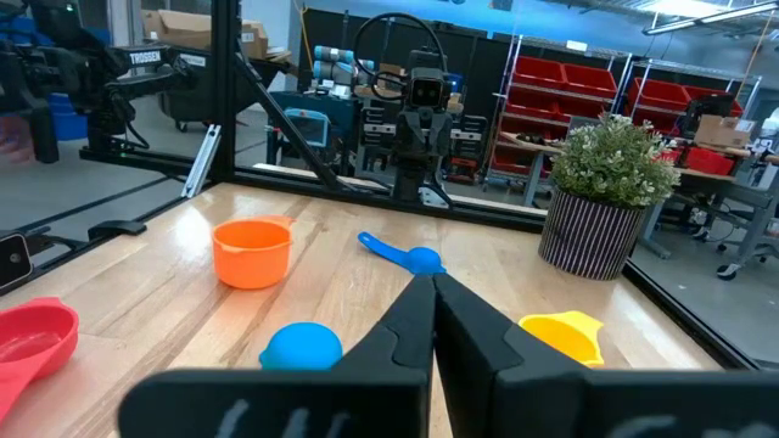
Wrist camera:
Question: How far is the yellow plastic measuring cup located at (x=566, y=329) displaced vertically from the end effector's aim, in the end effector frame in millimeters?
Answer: down: 175

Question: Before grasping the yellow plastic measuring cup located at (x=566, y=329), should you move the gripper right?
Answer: yes

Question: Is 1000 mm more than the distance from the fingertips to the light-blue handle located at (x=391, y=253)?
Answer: yes

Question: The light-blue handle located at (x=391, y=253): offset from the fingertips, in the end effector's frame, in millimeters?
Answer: left: 11, down: 179 and forward: 401

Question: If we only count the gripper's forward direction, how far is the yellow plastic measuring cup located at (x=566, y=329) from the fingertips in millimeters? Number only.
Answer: 222

